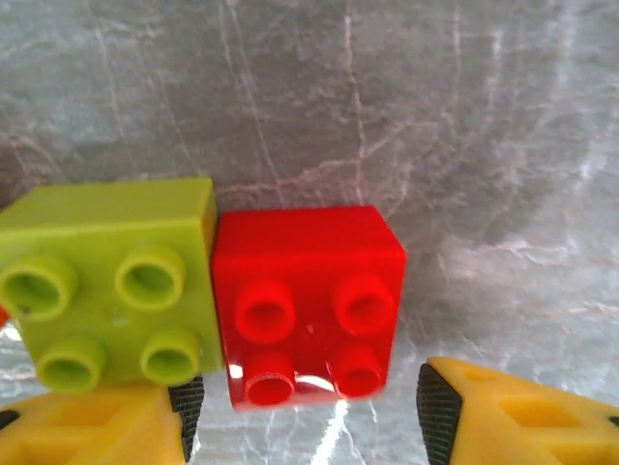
Vertical direction from the tool axis to the loose green brick at (106, 281) in wrist view	up
jaw alignment to the loose red brick at (308, 300) (centimetres; count left and down as positive)	[0, -3]
sideways offset of the loose green brick at (106, 281) from fingertips (centimetres; use signs: + is left)	3
